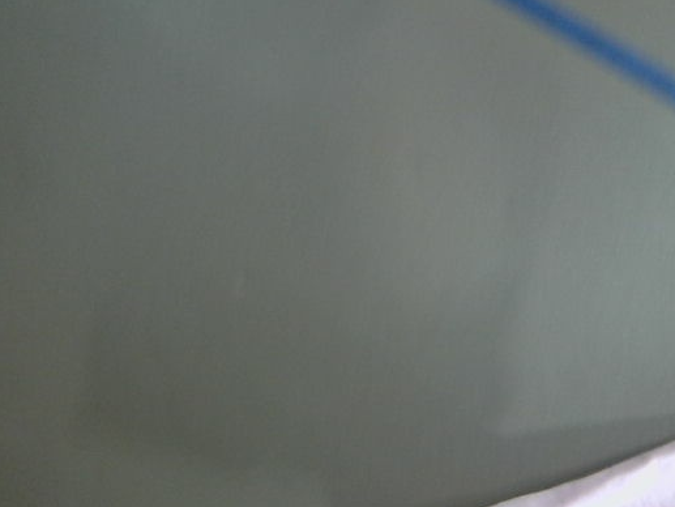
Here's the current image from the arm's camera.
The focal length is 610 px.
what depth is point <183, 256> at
8.0 inches

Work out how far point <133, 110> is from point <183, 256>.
2.2 inches

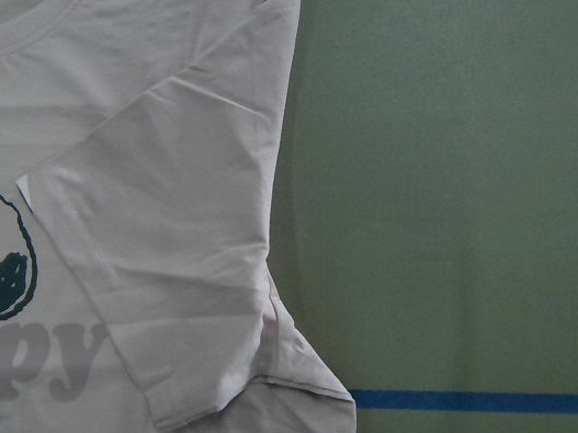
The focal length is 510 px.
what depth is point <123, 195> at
11.9 inches

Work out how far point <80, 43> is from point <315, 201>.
7.1 inches

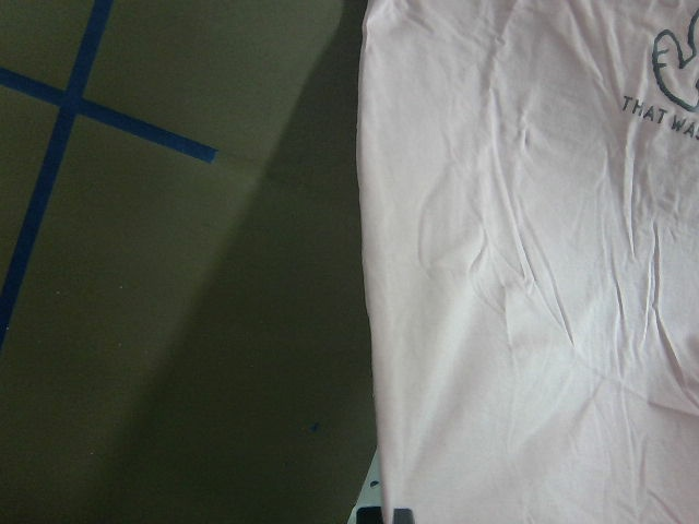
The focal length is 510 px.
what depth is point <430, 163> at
12.7 inches

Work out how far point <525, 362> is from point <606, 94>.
7.5 inches

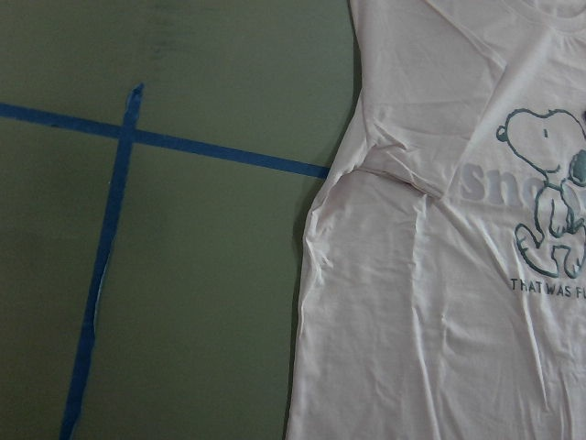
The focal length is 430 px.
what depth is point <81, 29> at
12.4 inches

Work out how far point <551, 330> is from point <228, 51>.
14.7 inches

